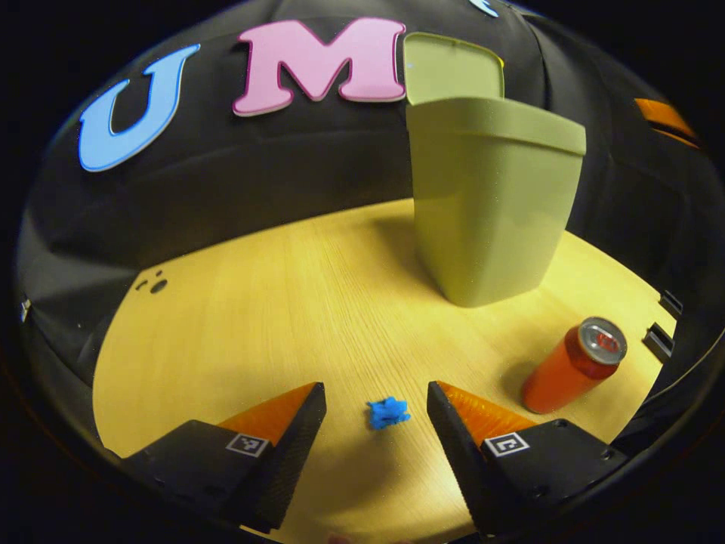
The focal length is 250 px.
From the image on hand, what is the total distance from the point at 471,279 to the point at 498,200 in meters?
0.11

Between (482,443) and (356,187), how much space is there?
1.848 feet

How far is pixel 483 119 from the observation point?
0.491ft

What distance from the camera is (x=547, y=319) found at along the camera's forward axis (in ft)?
0.82

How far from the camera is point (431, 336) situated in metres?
0.26

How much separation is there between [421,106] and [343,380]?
1.199 feet

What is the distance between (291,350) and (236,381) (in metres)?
0.08

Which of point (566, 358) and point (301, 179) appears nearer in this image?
point (566, 358)

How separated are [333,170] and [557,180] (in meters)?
0.43

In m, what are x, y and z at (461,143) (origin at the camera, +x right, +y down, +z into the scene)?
(0.092, -0.139, 0.186)

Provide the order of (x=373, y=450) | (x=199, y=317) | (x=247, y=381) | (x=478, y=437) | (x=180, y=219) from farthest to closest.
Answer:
(x=180, y=219) → (x=199, y=317) → (x=247, y=381) → (x=373, y=450) → (x=478, y=437)

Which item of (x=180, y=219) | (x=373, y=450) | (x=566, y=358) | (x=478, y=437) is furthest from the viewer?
(x=180, y=219)

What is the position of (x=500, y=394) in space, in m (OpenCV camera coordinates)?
(0.137, 0.138, 0.184)

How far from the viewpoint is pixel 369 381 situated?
22.0 centimetres

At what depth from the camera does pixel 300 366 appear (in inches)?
9.46

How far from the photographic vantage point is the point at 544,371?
0.15m

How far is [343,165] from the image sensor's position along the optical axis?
47.7 centimetres

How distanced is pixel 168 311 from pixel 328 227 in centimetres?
39.8

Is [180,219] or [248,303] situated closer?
[248,303]

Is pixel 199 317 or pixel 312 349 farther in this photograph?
pixel 199 317

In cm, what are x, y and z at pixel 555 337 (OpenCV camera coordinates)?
(24.5, 9.3, 22.5)

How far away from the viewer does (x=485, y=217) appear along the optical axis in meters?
0.21

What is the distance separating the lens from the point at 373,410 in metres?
0.19
